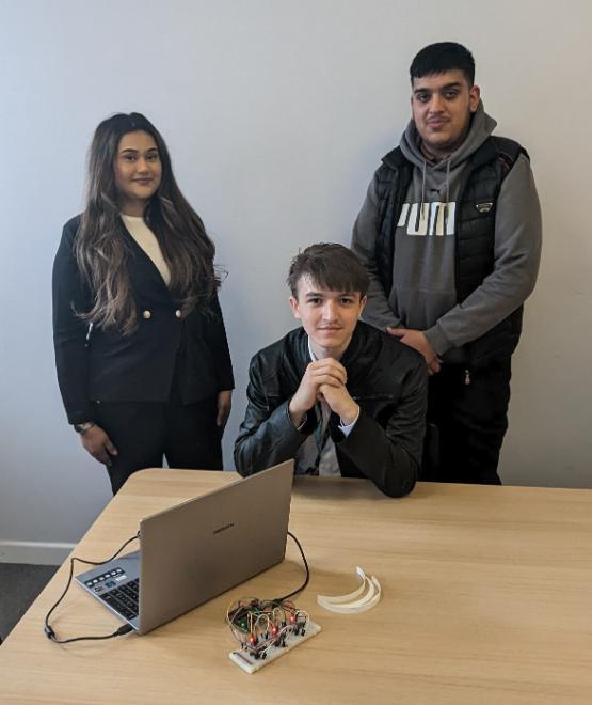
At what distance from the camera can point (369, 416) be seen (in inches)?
63.8

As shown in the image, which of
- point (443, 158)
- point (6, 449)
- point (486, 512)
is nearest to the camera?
point (486, 512)

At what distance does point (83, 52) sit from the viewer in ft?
7.23

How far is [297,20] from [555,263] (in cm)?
114

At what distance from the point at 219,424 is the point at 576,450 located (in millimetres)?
1283

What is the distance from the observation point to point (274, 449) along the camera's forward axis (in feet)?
5.13

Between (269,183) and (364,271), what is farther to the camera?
(269,183)

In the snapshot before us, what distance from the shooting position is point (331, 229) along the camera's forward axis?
7.55 ft

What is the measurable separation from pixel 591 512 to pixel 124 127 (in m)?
1.58

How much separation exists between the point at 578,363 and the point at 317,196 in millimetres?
1065

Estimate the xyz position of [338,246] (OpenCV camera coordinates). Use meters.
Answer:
(0.11, -0.27, 1.72)

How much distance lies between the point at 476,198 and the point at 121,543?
4.34 feet

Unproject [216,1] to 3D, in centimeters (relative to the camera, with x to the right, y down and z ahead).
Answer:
(-25, -111, 213)

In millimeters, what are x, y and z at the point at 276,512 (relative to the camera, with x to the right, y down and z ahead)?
(-34, 284, 1205)

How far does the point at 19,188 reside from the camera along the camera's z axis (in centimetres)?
232

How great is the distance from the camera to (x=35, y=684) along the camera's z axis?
968 mm

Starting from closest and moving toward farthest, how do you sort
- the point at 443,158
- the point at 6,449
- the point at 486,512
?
the point at 486,512
the point at 443,158
the point at 6,449

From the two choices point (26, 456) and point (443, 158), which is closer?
point (443, 158)

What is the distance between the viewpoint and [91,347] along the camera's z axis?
2.05m

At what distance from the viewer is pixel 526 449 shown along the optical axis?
2.44m

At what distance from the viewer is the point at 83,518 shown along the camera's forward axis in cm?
267

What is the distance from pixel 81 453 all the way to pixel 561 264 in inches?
73.5
